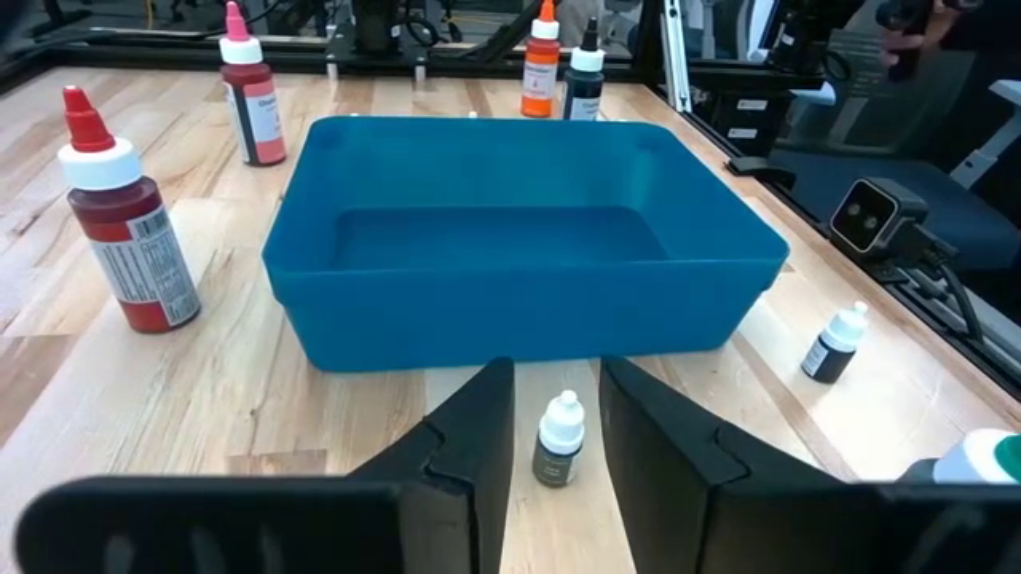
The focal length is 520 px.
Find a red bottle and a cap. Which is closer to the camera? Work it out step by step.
Red bottle: pixel (115, 198), depth ~ 22.9 cm
Cap: pixel (562, 424), depth ~ 20.1 cm
Comparison: 20.1 < 22.9
Closer: cap
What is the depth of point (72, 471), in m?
0.21
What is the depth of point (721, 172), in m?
0.50
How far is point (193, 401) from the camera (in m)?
0.24
